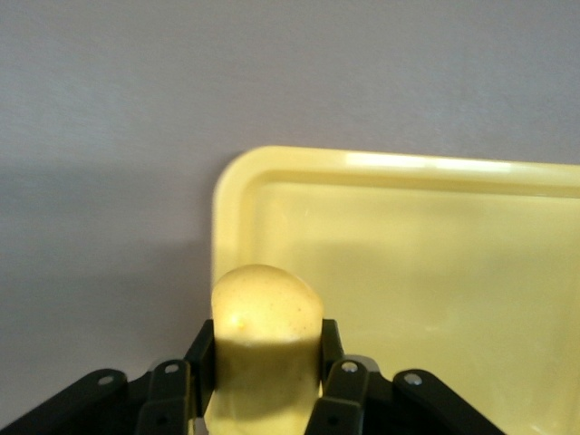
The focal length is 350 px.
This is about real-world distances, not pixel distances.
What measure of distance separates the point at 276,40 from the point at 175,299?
18.7 centimetres

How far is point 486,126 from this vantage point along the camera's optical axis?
24.2 centimetres

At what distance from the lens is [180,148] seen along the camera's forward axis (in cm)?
22.9

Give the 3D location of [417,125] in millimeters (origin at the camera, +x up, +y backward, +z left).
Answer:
(65, -239, -85)

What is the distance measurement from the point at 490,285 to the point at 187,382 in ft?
0.778

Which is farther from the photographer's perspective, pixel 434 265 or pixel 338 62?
pixel 434 265

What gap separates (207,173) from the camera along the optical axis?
0.234 metres

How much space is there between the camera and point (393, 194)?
0.805ft

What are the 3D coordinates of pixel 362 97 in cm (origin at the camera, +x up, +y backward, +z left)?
(8.2, -23.1, -4.6)

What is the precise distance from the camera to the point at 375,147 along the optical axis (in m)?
0.239

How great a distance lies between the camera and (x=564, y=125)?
0.246m

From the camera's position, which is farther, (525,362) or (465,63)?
(525,362)

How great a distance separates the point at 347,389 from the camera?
10.5 cm

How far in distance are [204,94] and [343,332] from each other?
0.628ft

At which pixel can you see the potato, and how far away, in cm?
(265, 340), 13.2 cm

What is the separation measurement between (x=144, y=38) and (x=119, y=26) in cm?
1.6

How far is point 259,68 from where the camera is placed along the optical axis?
8.80 inches
